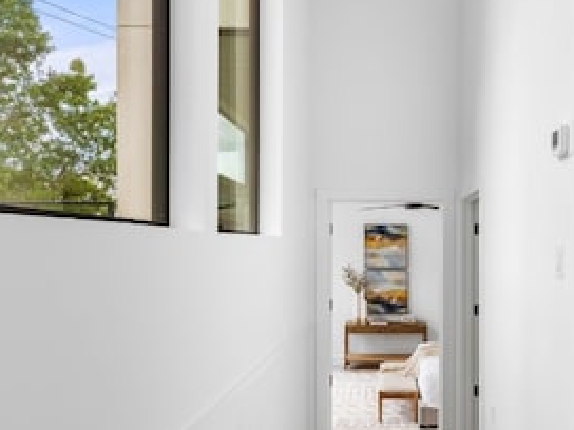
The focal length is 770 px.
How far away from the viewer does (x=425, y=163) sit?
5021mm

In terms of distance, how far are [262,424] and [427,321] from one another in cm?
691

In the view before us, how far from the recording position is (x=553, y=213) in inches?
91.8

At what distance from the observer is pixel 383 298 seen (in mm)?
9900

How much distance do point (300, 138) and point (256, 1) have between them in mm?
964

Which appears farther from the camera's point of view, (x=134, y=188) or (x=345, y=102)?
(x=345, y=102)

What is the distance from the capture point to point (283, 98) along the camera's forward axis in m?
3.85

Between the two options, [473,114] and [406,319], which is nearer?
[473,114]

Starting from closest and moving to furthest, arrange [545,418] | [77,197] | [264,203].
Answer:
[77,197] < [545,418] < [264,203]

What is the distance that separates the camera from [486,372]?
155 inches

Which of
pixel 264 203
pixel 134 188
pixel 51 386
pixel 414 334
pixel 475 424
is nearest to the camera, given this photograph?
pixel 51 386

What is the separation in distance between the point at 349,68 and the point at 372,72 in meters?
0.16

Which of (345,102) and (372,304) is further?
(372,304)

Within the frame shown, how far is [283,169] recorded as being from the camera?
383 centimetres

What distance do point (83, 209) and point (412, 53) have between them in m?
3.76

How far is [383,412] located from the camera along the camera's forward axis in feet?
23.6

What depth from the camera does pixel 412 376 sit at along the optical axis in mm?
7299

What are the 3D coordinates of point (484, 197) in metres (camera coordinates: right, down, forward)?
(1.02, -0.09, 3.87)

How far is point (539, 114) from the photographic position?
2.61 metres

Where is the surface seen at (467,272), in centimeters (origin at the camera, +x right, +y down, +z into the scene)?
(115, 37, 477)

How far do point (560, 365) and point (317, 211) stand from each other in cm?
300

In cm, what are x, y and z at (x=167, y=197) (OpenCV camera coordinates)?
(-32, -5, 217)

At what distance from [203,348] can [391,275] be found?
798 centimetres
